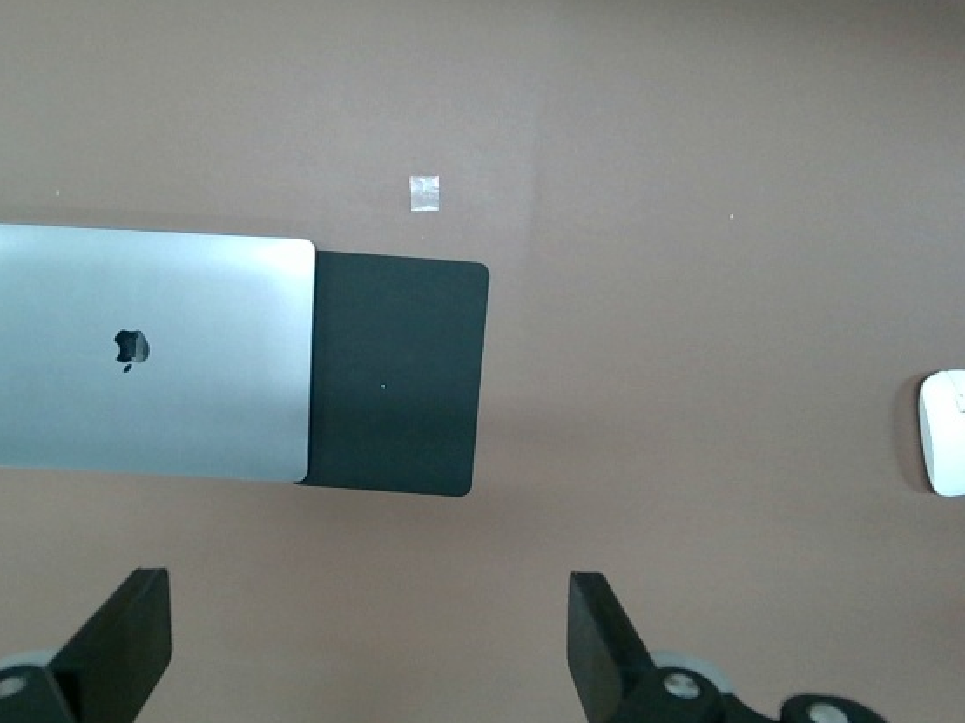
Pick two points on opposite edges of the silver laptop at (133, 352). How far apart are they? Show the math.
Physical size ≈ 20.9 cm
Edges: (128, 471), (139, 231)
Size in pixels = √((139 - 128)² + (471 - 231)²) = 240 px
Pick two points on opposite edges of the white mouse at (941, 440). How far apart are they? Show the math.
Physical size ≈ 10.8 cm
Edges: (941, 371), (941, 493)
Size in pixels = 493 - 371 = 122 px
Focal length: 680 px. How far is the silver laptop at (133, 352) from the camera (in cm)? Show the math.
Distance from the camera = focal length · physical size / size in pixels = 680 · 20.9 / 240 = 59.2 cm
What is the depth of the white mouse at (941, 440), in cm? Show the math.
Distance from the camera = focal length · physical size / size in pixels = 680 · 10.8 / 122 = 60.2 cm
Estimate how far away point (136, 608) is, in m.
0.133
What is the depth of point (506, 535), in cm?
60.3
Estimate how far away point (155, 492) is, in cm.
59.9
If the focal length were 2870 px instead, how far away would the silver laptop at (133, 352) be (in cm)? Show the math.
Distance from the camera = focal length · physical size / size in pixels = 2870 · 20.9 / 240 = 249.9 cm
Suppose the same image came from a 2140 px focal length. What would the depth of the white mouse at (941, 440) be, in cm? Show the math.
Distance from the camera = focal length · physical size / size in pixels = 2140 · 10.8 / 122 = 189.4 cm
